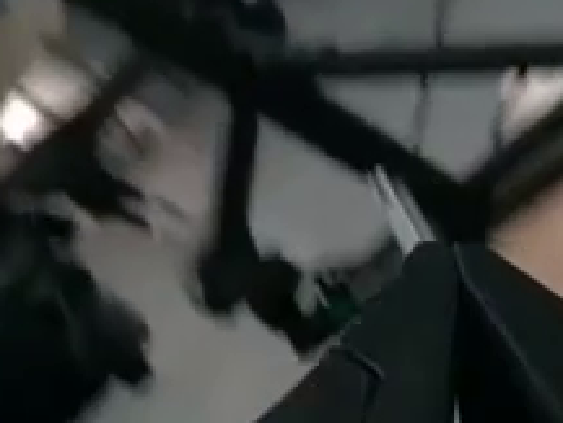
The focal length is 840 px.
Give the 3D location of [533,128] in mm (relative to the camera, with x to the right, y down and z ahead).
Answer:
(200, -66, 651)

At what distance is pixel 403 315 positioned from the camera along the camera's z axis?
3.26 inches

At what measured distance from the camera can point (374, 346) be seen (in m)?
0.076

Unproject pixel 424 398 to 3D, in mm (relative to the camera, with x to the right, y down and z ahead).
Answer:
(11, 14, 66)

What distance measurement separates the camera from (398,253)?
0.776 metres

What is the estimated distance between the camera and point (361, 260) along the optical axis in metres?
0.817

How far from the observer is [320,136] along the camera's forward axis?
25.03 inches

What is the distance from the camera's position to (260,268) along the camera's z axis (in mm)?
818

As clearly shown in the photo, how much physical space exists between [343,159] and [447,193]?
0.287 feet

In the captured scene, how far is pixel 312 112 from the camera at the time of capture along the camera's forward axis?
62.5 centimetres

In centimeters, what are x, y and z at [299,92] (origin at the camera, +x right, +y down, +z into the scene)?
(1.4, -8.8, 61.5)

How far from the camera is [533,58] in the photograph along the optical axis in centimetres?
53.7

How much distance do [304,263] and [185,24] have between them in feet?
1.090

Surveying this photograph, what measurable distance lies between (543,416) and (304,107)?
563 millimetres

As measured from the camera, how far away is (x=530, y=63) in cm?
53.9
